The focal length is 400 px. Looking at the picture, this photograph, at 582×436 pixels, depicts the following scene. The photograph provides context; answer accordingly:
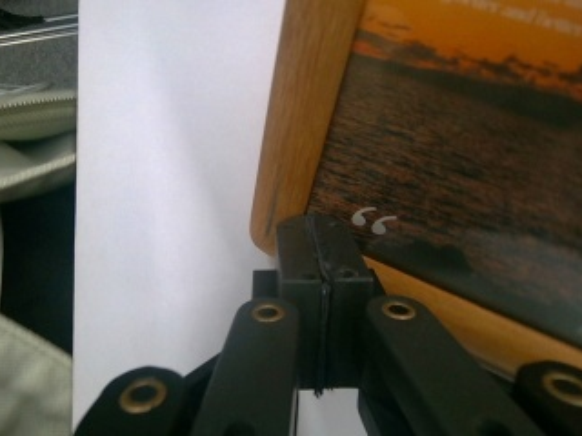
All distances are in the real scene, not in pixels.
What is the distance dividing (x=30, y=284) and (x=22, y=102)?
0.289 ft

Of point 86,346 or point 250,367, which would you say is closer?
point 250,367

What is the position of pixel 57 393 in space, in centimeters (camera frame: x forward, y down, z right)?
(13.3, 6.1, -8.1)

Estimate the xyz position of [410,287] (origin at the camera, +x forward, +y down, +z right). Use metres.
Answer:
(0.089, 0.016, 0.026)

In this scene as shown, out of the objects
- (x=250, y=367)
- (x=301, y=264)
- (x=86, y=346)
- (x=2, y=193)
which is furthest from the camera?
(x=2, y=193)

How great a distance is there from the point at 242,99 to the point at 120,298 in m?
0.086

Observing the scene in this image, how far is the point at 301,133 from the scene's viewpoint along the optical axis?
0.281 ft

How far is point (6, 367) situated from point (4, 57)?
1209 millimetres

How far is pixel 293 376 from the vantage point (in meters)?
0.055

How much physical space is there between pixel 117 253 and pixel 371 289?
8.9cm

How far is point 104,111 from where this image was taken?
5.91 inches

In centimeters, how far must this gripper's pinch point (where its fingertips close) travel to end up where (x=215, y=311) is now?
3.5

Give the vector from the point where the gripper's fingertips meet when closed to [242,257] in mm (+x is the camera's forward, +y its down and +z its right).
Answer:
(14, 6, -19)

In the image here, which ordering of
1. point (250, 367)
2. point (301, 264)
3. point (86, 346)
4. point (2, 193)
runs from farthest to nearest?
point (2, 193) > point (86, 346) > point (301, 264) > point (250, 367)

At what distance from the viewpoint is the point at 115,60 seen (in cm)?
16.1

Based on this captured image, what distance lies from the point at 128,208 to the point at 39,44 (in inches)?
46.77

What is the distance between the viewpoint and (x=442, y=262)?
0.286 ft

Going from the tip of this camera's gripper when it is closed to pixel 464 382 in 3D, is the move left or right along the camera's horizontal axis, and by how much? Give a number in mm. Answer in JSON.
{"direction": "right", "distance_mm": 19}

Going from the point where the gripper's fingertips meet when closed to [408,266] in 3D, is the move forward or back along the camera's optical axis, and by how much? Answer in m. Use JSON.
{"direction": "back", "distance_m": 0.023}

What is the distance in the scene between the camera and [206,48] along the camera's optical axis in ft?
0.540

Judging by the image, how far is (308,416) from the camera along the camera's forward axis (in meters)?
0.106

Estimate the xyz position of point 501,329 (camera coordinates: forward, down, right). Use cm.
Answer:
(8.4, 2.3, 4.4)

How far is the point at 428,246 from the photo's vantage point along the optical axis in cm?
8.8

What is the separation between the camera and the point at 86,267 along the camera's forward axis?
124 mm

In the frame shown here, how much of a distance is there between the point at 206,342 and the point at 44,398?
0.068 metres

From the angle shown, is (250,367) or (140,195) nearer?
(250,367)

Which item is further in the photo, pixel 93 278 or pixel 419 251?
pixel 93 278
